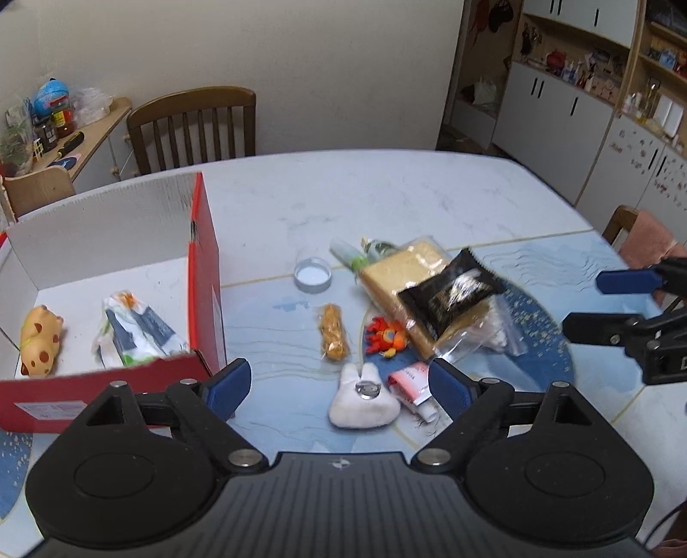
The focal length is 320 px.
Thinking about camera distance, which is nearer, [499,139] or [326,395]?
[326,395]

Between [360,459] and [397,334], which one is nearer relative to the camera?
[360,459]

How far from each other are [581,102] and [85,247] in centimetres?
248.8

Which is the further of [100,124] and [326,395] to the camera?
[100,124]

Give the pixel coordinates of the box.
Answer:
(202, 275)

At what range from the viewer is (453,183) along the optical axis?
0.527m

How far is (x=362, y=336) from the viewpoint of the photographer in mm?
300

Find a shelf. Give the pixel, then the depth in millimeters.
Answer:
(90, 129), 652 millimeters

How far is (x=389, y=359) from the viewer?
0.283 metres

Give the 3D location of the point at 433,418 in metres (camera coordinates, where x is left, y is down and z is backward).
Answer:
(-0.076, 0.108, -0.240)

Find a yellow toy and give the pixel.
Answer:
(41, 339)

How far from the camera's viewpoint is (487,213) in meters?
0.473

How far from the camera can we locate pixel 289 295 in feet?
1.075

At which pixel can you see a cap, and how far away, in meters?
(312, 275), 0.342 meters

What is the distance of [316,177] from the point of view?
1.621ft

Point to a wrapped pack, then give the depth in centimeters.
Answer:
[138,331], 22.6 centimeters

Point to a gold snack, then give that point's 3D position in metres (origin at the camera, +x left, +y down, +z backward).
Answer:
[334,332], at (0.006, 0.040, -0.281)

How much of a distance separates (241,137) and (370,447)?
3.608ft

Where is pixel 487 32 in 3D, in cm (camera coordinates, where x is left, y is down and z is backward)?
(-135.1, -233.6, -202.7)

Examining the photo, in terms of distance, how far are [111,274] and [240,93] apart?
0.822 m

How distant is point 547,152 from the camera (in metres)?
1.838

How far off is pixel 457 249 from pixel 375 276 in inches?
6.37

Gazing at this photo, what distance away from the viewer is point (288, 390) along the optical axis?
10.10 inches
